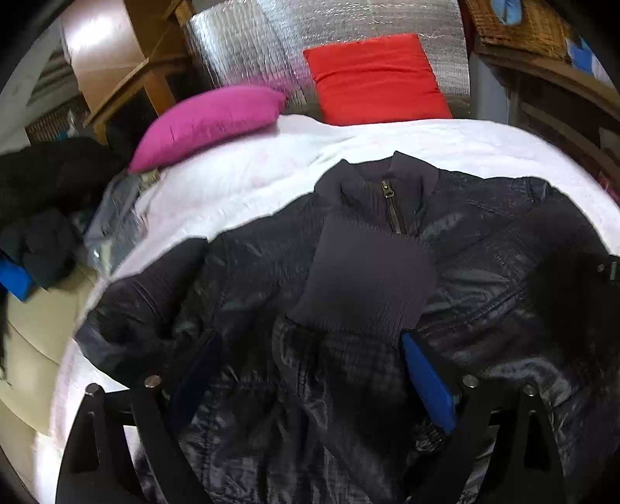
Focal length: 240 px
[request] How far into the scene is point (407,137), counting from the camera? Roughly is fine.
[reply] 42 cm.
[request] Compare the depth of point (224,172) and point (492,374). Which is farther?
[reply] Point (224,172).
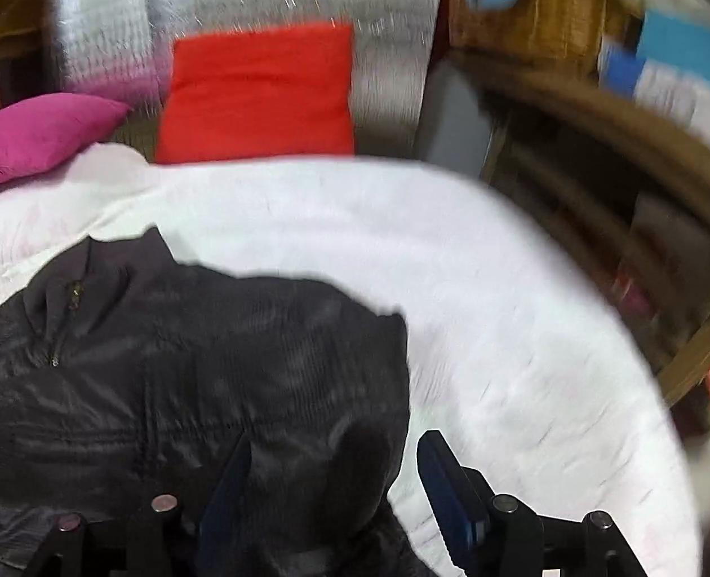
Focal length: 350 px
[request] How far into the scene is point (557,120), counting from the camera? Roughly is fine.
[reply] 79 cm.
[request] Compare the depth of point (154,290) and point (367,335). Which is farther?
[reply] Point (154,290).
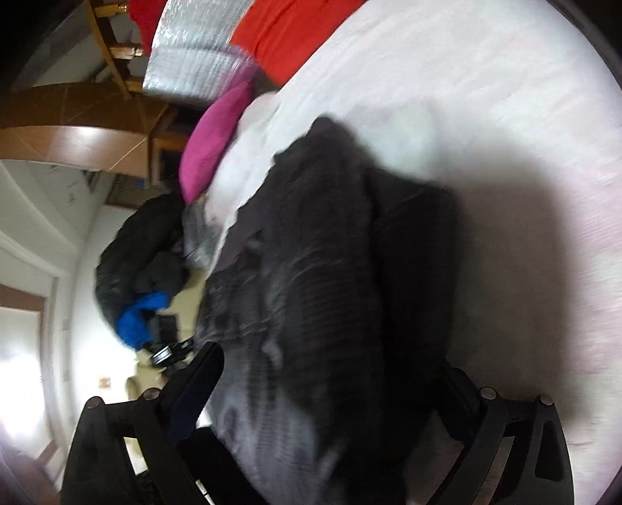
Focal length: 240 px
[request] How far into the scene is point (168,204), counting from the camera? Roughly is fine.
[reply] 85 cm.
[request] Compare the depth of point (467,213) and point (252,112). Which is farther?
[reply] Point (252,112).
